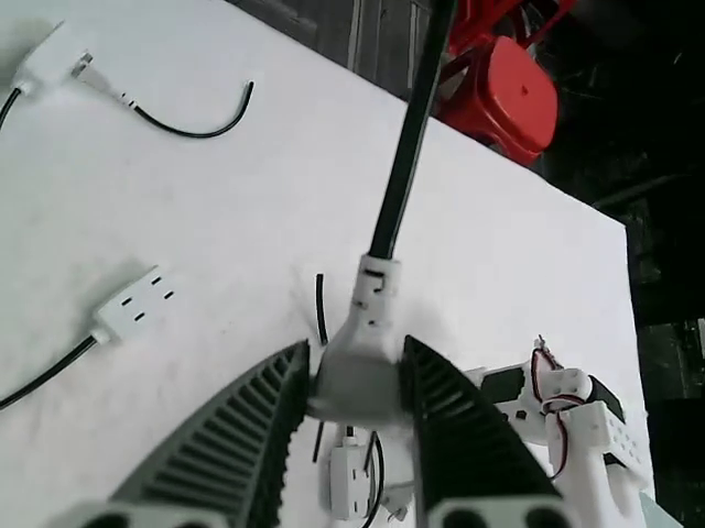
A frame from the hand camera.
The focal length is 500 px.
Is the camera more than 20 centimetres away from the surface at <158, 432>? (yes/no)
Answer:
yes
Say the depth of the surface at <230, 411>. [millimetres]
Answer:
99 millimetres
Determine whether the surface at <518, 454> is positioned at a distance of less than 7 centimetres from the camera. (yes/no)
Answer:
no
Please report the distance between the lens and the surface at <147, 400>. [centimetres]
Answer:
36.1 centimetres
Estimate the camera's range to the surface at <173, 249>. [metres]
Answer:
0.392 metres
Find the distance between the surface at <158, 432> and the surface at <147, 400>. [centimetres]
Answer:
2.4 centimetres
